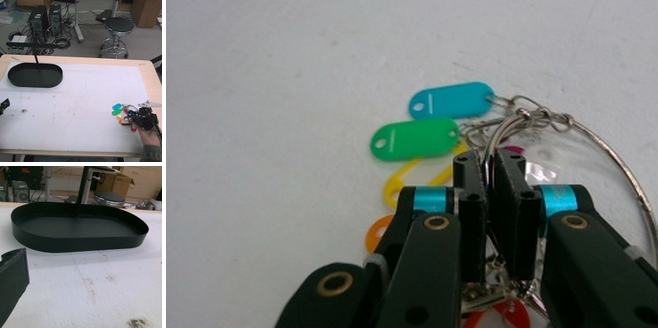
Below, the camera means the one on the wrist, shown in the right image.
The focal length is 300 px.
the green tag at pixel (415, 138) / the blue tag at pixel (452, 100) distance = 3.2 centimeters
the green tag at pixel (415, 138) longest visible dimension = 4.7 centimeters
